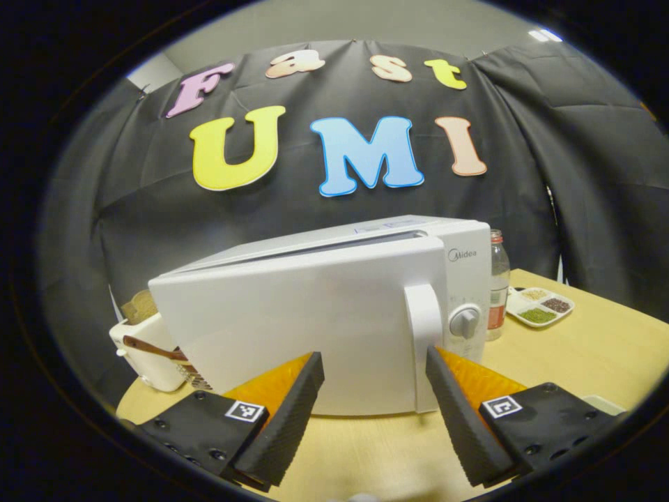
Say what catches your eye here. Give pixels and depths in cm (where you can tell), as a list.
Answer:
- red label [496,318]: 31.5 cm
- white vertical door handle [424,349]: 13.4 cm
- brown-handled utensil [148,349]
- white box-shaped microwave oven [343,314]: 16.2 cm

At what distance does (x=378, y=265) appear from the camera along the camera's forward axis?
15.0 centimetres

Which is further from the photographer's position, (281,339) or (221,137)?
(221,137)

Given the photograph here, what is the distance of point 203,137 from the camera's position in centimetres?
60.1

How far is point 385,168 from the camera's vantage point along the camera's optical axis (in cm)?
69.8

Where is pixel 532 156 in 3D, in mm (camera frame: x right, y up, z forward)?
(929, 545, 663)

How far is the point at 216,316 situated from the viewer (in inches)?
7.25

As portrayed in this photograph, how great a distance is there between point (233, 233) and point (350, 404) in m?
0.616

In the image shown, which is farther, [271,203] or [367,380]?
[271,203]

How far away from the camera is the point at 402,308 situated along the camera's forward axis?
0.505 ft

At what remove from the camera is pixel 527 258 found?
0.697m

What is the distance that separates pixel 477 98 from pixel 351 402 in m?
1.361

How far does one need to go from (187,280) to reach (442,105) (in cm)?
109.5

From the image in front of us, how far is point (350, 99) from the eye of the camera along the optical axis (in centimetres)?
66.4

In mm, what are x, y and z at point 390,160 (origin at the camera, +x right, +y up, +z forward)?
(182, 355, 692)

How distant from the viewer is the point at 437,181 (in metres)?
0.705

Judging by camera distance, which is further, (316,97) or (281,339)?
(316,97)

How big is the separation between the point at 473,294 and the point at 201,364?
1.162 feet
